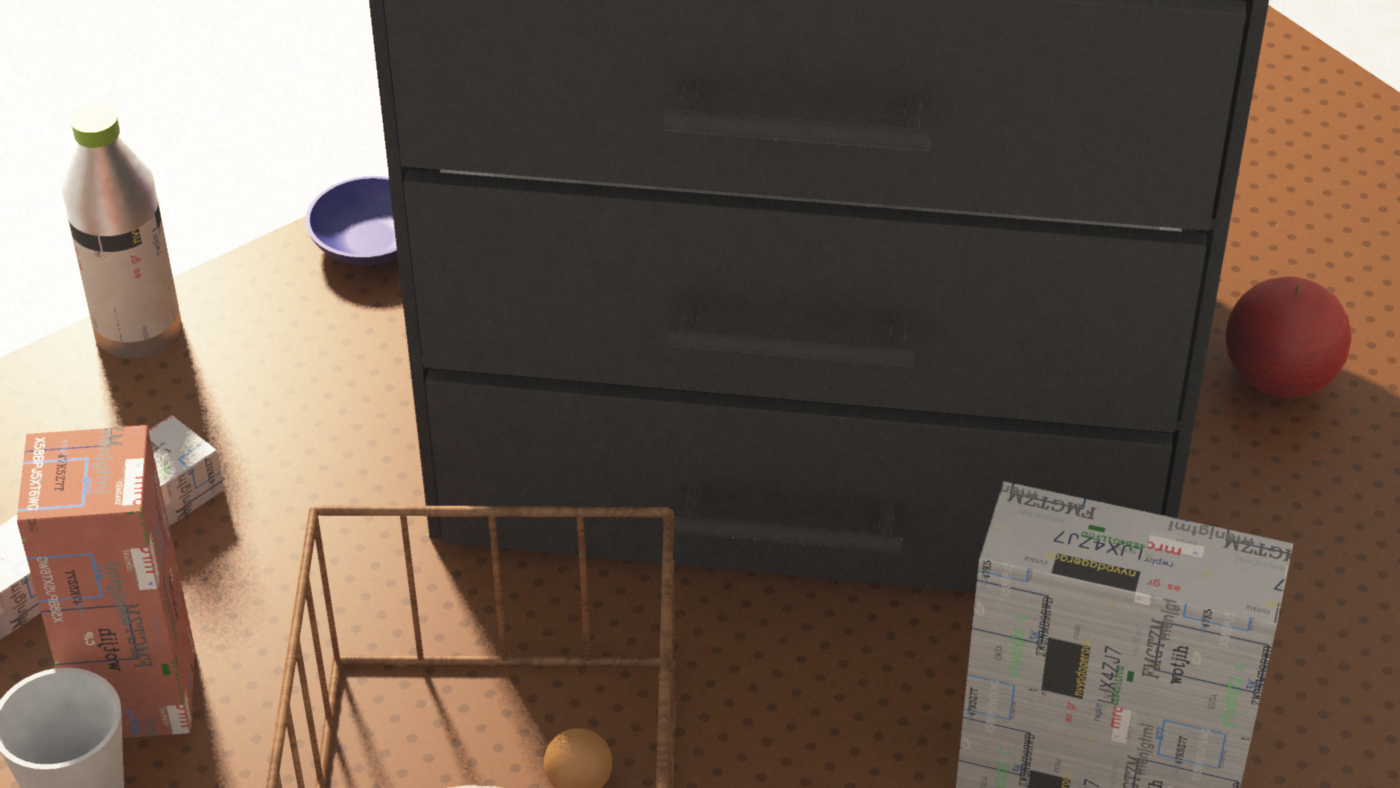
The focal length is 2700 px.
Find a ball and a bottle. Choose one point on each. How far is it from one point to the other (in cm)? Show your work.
Ball: at (578, 760), depth ≈ 154.8 cm
Bottle: at (119, 239), depth ≈ 176.3 cm
Offset in the image plane ≈ 43.9 cm
Depth offset = 176.3 - 154.8 = 21.5 cm
Distance = √(offset in the image plane² + depth offset²) = √(43.9² + 21.5²) = 48.9 cm
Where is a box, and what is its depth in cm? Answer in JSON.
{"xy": [109, 570], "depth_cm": 150.2}
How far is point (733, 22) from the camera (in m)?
1.386
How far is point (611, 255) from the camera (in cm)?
151.1
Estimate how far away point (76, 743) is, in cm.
157.1
